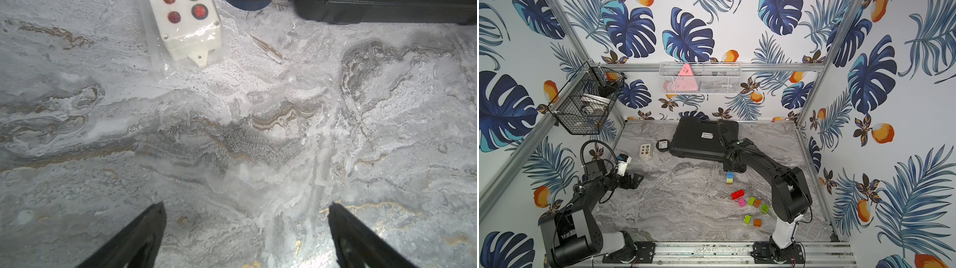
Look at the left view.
Along the hand's own axes, what displacement gets it to the white button box at <184, 14>? Answer in cm. -> To get to the white button box at <184, 14>: 6.0 centimetres left, 9.4 centimetres up and 12.9 centimetres forward.
